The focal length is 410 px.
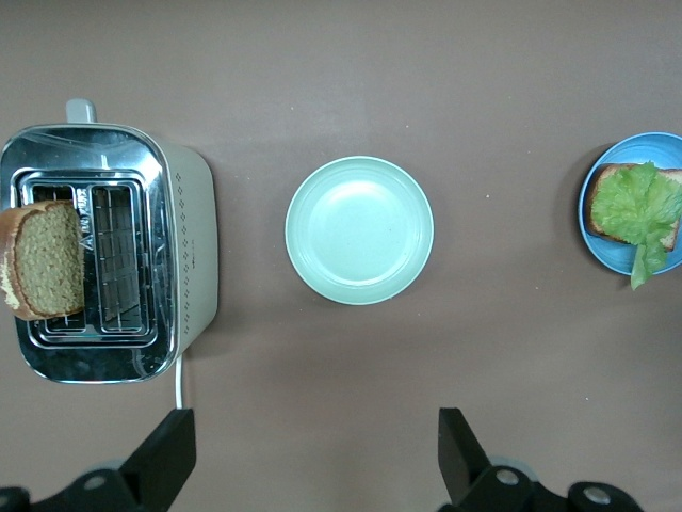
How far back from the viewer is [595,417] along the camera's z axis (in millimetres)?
638

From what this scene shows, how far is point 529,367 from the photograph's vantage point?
620mm

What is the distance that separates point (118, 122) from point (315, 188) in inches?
10.77

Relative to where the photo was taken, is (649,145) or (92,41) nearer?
(92,41)

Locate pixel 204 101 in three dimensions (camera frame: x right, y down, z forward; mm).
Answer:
(-185, -209, 542)

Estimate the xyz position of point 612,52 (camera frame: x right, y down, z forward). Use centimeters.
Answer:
(36.6, -28.4, 56.0)

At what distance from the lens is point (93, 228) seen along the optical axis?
38.3 cm

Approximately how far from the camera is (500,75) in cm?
55.7

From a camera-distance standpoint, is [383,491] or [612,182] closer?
[612,182]

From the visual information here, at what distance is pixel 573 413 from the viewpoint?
0.635 m

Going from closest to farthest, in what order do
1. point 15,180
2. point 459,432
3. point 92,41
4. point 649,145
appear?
point 459,432, point 15,180, point 92,41, point 649,145

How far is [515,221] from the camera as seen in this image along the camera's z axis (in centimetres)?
58.7

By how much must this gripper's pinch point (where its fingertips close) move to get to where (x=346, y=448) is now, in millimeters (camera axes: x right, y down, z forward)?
(14, 223, 460)

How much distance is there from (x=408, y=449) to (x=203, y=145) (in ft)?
1.752

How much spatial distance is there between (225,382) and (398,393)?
0.834 ft

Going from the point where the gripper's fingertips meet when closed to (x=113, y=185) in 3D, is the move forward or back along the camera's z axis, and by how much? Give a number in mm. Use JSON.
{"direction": "forward", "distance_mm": 213}

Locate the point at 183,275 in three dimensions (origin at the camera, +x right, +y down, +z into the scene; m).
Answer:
(-0.164, 0.015, 0.420)

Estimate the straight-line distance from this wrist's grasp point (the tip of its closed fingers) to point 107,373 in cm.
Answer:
32.9

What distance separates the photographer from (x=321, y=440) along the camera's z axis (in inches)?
24.40

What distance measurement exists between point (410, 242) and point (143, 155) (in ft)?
1.132

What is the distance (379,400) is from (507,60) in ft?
1.679

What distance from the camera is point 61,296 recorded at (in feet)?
1.250

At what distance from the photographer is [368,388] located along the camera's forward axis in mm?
612

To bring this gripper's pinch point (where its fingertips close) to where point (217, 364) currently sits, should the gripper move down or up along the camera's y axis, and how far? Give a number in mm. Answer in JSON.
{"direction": "down", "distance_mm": 87}

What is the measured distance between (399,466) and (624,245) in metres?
0.469

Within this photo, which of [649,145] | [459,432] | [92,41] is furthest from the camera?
[649,145]

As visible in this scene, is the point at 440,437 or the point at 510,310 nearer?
the point at 440,437
